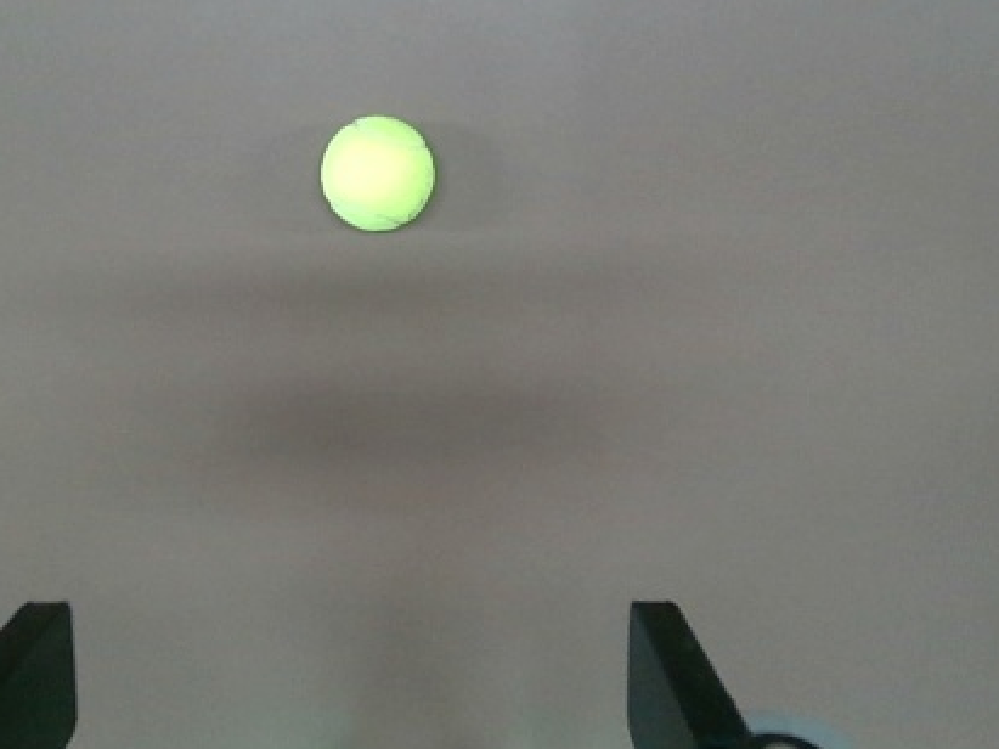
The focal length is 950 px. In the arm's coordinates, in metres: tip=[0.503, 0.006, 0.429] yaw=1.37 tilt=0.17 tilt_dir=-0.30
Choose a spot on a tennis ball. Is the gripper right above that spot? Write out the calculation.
Tennis ball: pixel (375, 178)
Going straight down, the gripper lands at: (405, 199)
Offset right in the picture: about -0.017 m
Offset up in the picture: about 0.013 m
Picture right, in the arm's axes = (cos(yaw), sin(yaw)) = (cos(1.37), sin(1.37)) = (0.199, 0.980)
Picture up, in the arm's axes = (-sin(yaw), cos(yaw)) = (-0.980, 0.199)
Move = offset right * picture right + offset up * picture up = -0.017 * (0.199, 0.980) + 0.013 * (-0.980, 0.199) = (-0.016, -0.014) m
Target = tip + move = (0.503, 0.006) + (-0.016, -0.014) = (0.487, -0.008) m
Distance to move = sqrt((-0.016)^2 + (-0.014)^2) = 0.021 m
Lined up (within 0.02 m)? 0.021 >= 0.02, so no
